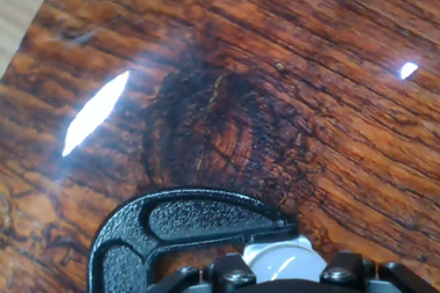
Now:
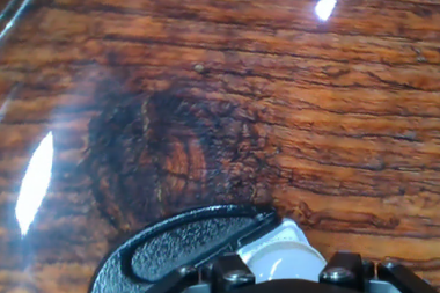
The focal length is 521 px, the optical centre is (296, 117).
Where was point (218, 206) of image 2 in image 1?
[246, 197]
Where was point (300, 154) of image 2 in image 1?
[339, 182]
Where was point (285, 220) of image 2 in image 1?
[301, 237]
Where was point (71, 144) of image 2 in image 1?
[142, 88]
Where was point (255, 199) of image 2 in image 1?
[281, 206]
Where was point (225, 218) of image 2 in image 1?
[248, 210]
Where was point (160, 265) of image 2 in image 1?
[174, 228]
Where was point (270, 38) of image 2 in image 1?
[354, 65]
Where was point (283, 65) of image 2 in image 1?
[356, 94]
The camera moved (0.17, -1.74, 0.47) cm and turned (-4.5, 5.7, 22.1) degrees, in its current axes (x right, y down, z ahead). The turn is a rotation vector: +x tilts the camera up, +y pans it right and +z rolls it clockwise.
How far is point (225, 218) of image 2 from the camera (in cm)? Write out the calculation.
Same point in image 1: (248, 210)
Lens distortion: small
With the camera's turn undone = (248, 210) rotated by (4.5, -5.7, -22.1) degrees = (228, 191)
Disparity in y = 191 - 218 = -27 px
Pixels from centre = 191 - 117 = 74 px
Depth = (focal length × move down - pixels from centre × move ahead) / disparity = (521 × (-1.74) - 74 × 0.47) / (-27) = (-906.54 - 34.78) / (-27) = -941.32 / (-27) = 34.9 cm
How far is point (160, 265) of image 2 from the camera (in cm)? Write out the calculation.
Same point in image 1: (174, 228)
Lens distortion: small
With the camera's turn undone = (174, 228) rotated by (4.5, -5.7, -22.1) degrees = (166, 237)
Disparity in y = 237 - 265 = -28 px
Pixels from centre = 237 - 117 = 120 px
Depth = (focal length × move down - pixels from centre × move ahead) / disparity = (521 × (-1.74) - 120 × 0.47) / (-28) = (-906.54 - 56.4) / (-28) = -962.94 / (-28) = 34.4 cm
